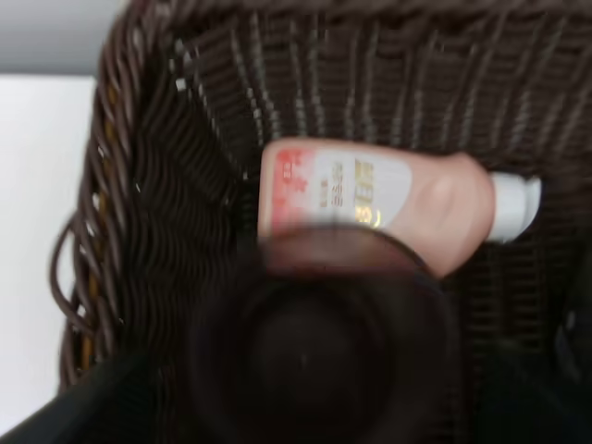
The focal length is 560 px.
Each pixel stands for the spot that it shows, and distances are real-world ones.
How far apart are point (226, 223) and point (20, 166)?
10.2cm

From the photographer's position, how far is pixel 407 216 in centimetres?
20.4

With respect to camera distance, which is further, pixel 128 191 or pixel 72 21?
pixel 72 21

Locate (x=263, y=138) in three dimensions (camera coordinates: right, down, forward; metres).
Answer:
(-0.014, -0.037, 0.258)

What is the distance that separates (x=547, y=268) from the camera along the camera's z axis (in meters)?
0.253

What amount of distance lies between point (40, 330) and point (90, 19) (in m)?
0.156

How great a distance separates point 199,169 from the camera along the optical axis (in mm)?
234

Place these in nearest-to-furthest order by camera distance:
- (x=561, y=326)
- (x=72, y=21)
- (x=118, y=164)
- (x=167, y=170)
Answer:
(x=118, y=164), (x=167, y=170), (x=561, y=326), (x=72, y=21)

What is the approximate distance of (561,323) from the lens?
242mm

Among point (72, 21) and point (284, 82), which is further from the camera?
point (72, 21)

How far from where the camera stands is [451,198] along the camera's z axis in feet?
0.677

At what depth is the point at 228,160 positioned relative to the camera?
25.7 cm

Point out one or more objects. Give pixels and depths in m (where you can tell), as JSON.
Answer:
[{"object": "pink tube", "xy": [370, 198], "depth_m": 0.204}, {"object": "translucent mauve cup", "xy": [324, 343]}]

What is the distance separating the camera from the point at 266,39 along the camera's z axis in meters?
0.207

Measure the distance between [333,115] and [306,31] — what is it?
4.8 centimetres

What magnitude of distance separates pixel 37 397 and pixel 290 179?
14.4 cm

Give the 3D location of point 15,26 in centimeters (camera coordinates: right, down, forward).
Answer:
(-14.2, -9.7, 28.8)

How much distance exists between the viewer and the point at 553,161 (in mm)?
262
